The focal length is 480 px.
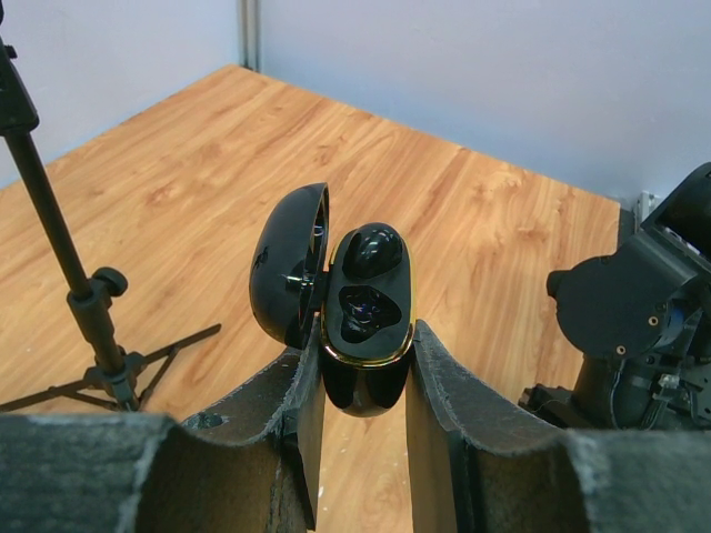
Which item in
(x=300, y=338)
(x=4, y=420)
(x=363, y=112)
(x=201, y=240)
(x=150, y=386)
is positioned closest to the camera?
(x=4, y=420)

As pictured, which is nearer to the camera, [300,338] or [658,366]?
[300,338]

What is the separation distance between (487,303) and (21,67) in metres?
0.58

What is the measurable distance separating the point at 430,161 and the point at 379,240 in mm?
636

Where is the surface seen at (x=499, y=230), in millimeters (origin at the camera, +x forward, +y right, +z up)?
(638, 193, 48)

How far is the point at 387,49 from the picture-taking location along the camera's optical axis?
791mm

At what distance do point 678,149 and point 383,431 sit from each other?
0.62 m

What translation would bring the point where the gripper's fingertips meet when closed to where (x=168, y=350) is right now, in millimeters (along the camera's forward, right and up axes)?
(256, -161, -52)

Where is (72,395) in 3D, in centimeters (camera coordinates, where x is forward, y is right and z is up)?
(40.6, -23.7, -10.9)

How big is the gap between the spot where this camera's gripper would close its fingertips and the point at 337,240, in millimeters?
438

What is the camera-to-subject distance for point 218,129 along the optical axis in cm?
71.9

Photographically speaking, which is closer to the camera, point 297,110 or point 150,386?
point 150,386

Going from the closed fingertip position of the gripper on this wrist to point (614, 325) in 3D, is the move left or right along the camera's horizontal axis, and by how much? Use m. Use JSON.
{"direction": "right", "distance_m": 0.131}

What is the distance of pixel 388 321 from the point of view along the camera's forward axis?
11.2 centimetres

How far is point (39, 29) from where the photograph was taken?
54.5cm

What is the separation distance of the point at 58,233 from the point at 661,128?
765mm

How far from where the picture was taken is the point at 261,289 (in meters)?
0.11

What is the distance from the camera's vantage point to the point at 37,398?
399 millimetres

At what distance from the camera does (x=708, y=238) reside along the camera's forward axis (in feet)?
0.88

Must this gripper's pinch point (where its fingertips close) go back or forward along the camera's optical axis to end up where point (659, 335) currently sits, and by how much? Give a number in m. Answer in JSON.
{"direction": "forward", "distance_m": 0.081}

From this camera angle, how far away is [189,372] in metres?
0.44

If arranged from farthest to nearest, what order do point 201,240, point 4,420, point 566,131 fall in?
point 566,131 > point 201,240 > point 4,420

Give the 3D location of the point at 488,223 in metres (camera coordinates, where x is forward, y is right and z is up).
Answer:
(0.645, 0.180, 0.058)

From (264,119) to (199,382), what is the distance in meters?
0.46

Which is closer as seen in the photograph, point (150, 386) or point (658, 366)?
point (658, 366)

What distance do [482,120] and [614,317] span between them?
0.62 m

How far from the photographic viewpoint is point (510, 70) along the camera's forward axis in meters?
0.73
